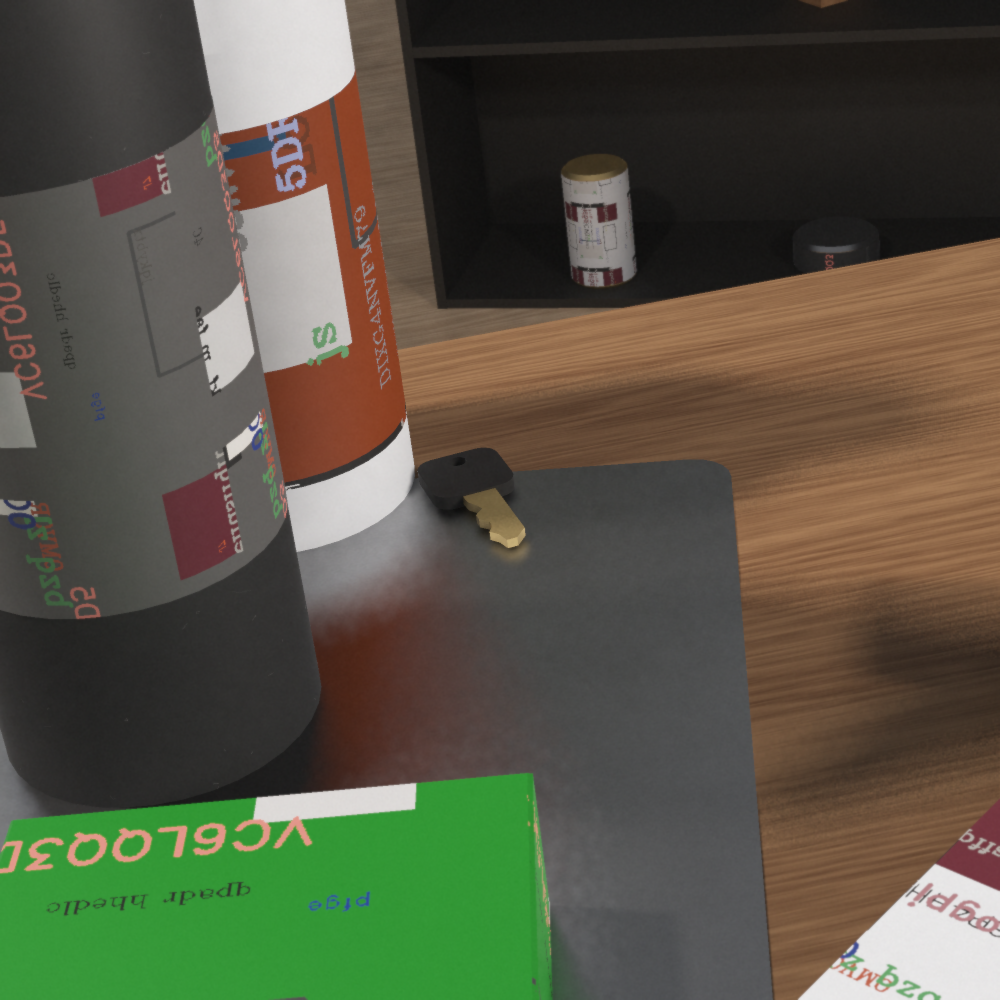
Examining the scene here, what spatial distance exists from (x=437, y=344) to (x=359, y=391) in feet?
0.305

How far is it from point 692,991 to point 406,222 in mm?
2069

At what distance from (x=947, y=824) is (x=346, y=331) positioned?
0.160 meters

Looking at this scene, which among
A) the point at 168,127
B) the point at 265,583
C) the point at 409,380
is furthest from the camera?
the point at 409,380

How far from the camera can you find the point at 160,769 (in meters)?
0.364

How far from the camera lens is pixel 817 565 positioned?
412 millimetres

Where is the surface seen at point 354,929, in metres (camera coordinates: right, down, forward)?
(-0.020, 0.060, 0.292)

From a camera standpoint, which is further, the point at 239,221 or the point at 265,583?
the point at 239,221

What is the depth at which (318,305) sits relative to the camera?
41.7 cm

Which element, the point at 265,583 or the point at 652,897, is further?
the point at 265,583

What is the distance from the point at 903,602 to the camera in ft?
1.304

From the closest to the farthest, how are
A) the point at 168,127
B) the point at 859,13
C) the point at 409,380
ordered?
the point at 168,127, the point at 409,380, the point at 859,13

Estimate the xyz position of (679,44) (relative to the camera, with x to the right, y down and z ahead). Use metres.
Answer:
(0.166, -0.422, 1.925)

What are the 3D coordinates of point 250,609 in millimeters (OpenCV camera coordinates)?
(-43, 19, 361)

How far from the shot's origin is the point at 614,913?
0.329 metres

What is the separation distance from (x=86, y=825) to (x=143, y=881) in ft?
0.060

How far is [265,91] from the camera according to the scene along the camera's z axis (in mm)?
393

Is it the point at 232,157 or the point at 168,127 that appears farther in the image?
the point at 232,157

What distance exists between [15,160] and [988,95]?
1893 millimetres

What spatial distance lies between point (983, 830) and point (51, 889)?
0.443ft

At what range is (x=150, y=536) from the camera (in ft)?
1.125

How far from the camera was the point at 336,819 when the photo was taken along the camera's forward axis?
314mm

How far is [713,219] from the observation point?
2216 mm
